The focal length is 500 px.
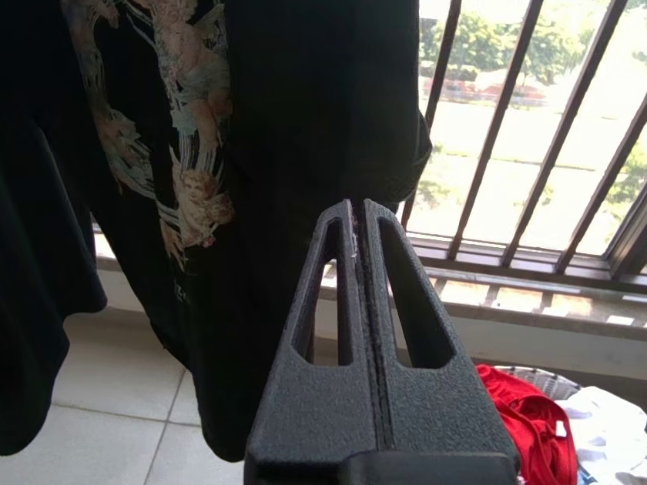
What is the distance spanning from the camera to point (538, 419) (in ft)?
2.806

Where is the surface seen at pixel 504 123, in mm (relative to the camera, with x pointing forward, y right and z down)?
(982, 349, -231)

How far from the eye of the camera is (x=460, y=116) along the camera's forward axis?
0.985 meters

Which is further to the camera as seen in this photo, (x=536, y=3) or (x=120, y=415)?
(x=120, y=415)

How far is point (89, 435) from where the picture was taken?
113.4cm

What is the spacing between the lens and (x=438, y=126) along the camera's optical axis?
39.37 inches

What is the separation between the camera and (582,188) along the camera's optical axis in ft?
3.534

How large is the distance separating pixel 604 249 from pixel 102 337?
1.262 m

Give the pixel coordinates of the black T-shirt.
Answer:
(204, 108)

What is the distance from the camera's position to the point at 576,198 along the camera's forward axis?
1.095 meters

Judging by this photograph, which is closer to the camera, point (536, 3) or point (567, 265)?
point (536, 3)

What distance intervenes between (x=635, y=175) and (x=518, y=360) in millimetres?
514

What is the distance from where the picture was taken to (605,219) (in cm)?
114.6

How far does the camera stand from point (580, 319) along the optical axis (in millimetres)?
1144

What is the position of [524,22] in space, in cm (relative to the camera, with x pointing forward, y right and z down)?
(84.7, 33.5, -36.9)

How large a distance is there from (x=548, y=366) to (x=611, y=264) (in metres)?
0.296

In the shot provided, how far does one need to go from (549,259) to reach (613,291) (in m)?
0.160
